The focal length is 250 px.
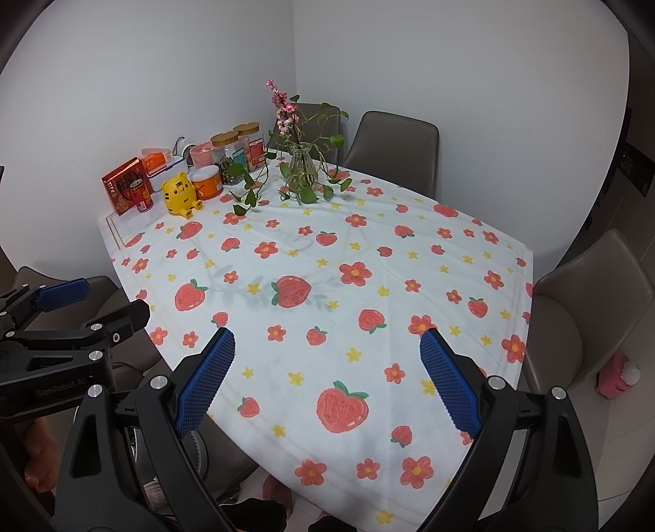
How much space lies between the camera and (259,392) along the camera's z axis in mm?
355

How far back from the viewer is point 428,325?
43.4 centimetres

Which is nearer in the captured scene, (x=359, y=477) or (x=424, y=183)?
(x=359, y=477)

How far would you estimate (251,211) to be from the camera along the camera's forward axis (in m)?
0.688

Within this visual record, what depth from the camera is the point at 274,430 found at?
1.025 feet

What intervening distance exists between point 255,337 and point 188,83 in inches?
43.11

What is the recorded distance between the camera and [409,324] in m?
0.439

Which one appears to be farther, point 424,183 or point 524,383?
point 424,183

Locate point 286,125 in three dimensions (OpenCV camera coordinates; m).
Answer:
(-0.113, -0.387, 0.626)

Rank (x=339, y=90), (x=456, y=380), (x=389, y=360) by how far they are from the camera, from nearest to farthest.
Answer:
(x=456, y=380) → (x=389, y=360) → (x=339, y=90)

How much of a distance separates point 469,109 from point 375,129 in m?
0.469

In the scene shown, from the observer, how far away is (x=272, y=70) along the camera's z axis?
3.522 feet

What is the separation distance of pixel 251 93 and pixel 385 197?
3.142ft

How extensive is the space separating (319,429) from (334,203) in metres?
0.575

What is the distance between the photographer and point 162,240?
2.013 ft

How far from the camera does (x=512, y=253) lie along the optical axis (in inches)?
22.22

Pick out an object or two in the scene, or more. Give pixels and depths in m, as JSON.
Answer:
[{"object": "strawberry tablecloth", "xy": [328, 266], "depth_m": 0.539}]

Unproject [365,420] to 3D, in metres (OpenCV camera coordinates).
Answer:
(0.058, 0.238, 0.324)
